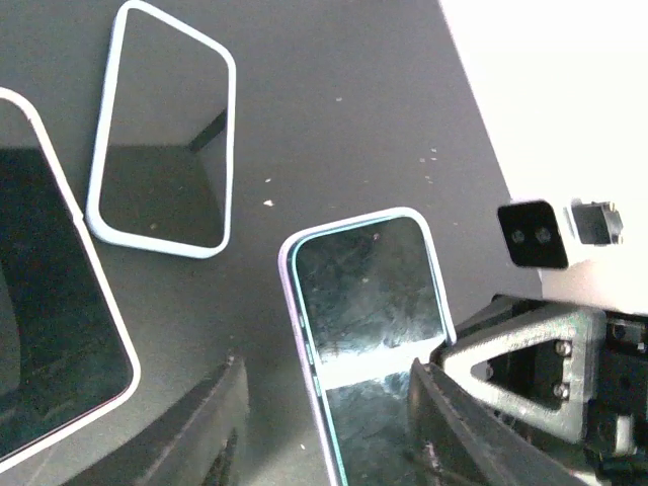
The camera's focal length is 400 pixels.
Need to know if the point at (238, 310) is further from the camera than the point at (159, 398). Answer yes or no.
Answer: Yes
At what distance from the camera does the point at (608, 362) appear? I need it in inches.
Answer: Roughly 7.6 inches.
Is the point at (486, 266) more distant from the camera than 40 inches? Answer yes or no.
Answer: No
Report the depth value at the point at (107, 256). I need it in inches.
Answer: About 7.8 inches from the camera.
